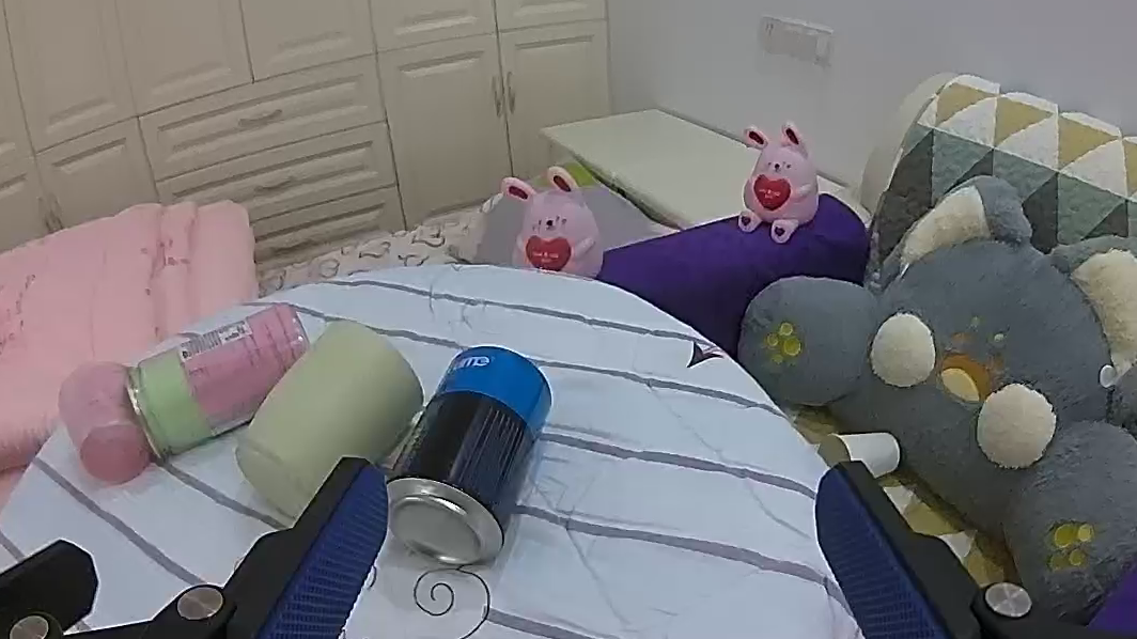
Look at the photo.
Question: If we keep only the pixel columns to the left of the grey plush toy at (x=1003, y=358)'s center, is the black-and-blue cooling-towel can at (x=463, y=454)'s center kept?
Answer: Yes.

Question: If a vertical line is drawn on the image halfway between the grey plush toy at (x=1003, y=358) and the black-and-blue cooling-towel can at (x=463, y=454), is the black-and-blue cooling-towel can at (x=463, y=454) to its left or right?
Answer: Left.

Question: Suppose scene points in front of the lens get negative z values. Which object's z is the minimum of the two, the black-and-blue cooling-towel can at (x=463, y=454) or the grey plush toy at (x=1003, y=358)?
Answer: The grey plush toy.

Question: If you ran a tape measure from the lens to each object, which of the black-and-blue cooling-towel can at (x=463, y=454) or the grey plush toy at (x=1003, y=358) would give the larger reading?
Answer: The grey plush toy.

